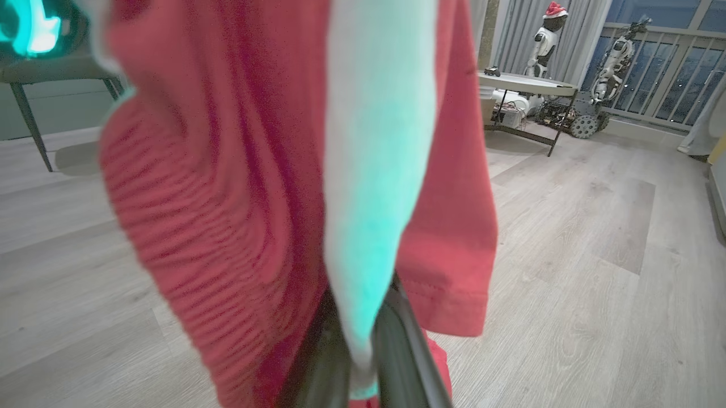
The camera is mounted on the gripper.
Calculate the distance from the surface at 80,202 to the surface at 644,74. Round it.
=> 420 centimeters.
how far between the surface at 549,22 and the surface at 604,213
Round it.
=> 218 centimeters.
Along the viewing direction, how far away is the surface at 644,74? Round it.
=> 256 centimeters.
